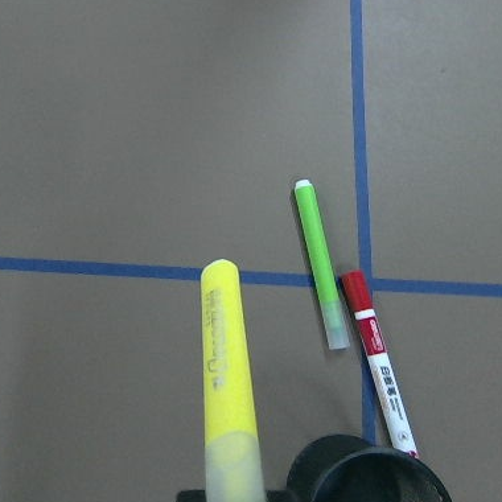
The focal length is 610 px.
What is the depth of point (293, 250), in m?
0.494
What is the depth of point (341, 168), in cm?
51.1
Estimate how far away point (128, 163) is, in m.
0.513
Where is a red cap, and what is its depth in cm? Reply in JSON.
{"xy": [357, 293], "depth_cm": 47.3}
